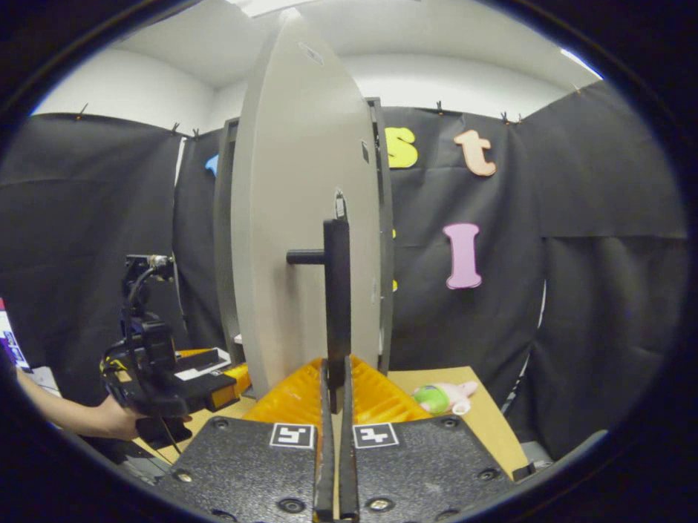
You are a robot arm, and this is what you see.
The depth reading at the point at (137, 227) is seventy-eight centimetres.
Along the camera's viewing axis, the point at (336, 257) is twelve centimetres out.
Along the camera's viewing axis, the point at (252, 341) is eleven centimetres out.
